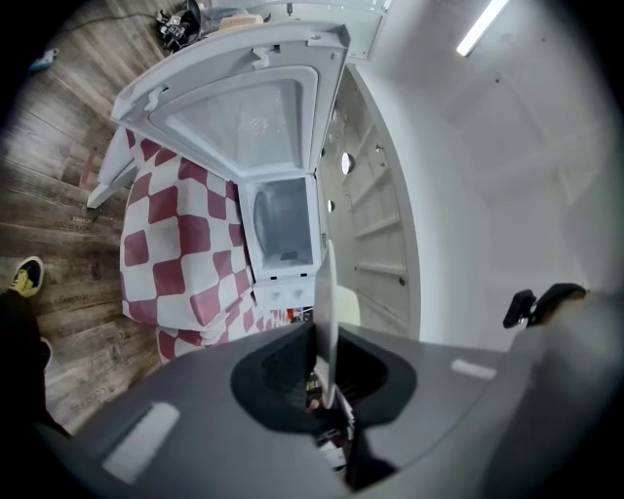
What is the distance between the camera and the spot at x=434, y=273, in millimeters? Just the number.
1440
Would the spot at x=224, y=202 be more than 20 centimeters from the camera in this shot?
yes
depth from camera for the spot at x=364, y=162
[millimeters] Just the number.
3860
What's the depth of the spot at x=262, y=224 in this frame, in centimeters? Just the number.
55
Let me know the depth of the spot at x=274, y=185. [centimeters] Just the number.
65
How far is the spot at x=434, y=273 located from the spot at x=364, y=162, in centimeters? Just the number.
376
